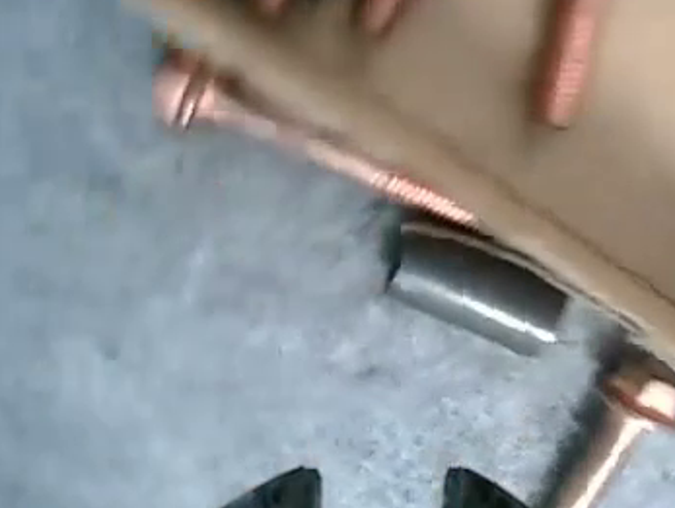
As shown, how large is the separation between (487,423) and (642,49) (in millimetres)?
85

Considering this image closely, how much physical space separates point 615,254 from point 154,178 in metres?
0.097

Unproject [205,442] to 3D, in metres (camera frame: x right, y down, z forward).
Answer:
(-0.030, 0.042, 0.196)

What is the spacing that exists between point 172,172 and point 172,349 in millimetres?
38

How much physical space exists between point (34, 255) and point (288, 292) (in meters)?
0.053

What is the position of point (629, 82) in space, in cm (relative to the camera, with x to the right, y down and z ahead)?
(5.8, -3.4, 17.6)

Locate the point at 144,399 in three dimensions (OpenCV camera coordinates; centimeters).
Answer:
(-4.2, 3.2, 19.4)

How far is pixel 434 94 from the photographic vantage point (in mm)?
179

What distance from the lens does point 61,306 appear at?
0.190 metres

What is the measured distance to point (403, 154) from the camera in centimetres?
13.9

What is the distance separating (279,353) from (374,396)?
0.076 feet

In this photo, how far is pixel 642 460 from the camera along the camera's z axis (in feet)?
0.635

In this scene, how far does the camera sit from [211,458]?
197 mm

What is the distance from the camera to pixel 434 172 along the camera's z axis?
141 mm

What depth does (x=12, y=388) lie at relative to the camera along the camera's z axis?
0.638 ft

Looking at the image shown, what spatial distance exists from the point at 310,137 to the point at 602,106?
0.059 m

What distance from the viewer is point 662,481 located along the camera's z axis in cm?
19.4

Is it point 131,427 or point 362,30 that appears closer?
point 362,30

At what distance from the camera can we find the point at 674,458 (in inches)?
7.60
